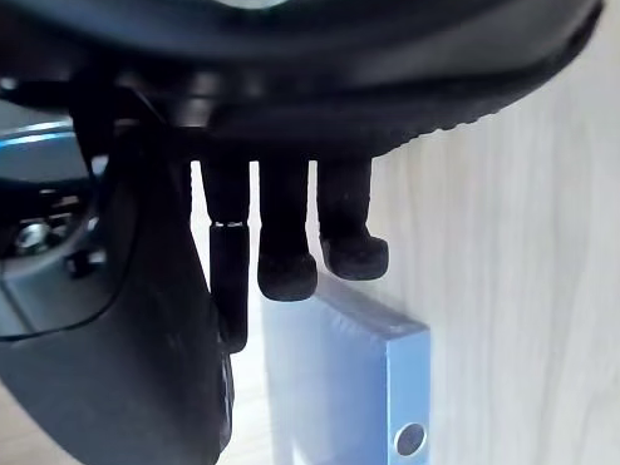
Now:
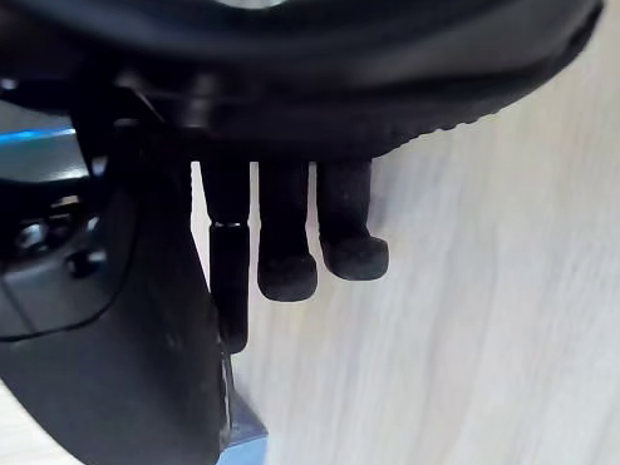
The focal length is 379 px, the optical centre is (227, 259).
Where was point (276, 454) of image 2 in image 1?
[442, 344]
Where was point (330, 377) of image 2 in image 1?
[482, 267]
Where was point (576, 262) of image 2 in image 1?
out of view
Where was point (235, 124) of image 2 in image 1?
on the gripper
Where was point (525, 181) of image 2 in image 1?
[606, 84]
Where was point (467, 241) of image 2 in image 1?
[575, 133]
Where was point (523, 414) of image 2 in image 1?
out of view
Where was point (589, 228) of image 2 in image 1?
out of view
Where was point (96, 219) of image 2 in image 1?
on the gripper
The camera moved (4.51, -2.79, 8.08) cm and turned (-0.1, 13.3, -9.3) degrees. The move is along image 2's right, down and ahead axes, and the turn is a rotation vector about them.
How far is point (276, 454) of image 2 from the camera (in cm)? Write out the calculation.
Match in image 1: (442, 344)
Lens distortion: small
With the camera's turn undone = (442, 344) rotated by (0.1, -13.3, 9.3) degrees = (323, 360)
Parallax in y = 360 − 454 = -94 px
Pixels from centre = 360 − 259 = 101 px
Depth = (focal length × move down − pixels from centre × move ahead) ÷ parallax = (379 × (-2.79) − 101 × 8.08) ÷ (-94) = (-1057.41 − 816.08) ÷ (-94) = -1873.49 ÷ (-94) = 19.9 cm
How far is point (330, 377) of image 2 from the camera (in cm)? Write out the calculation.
Match in image 1: (482, 267)
Lens distortion: small
With the camera's turn undone = (482, 267) rotated by (0.1, -13.3, 9.3) degrees = (366, 295)
Parallax in y = 295 − 377 = -82 px
Pixels from centre = 295 − 259 = 36 px
Depth = (focal length × move down − pixels from centre × move ahead) ÷ parallax = (379 × (-2.79) − 36 × 8.08) ÷ (-82) = (-1057.41 − 290.88) ÷ (-82) = -1348.29 ÷ (-82) = 16.4 cm
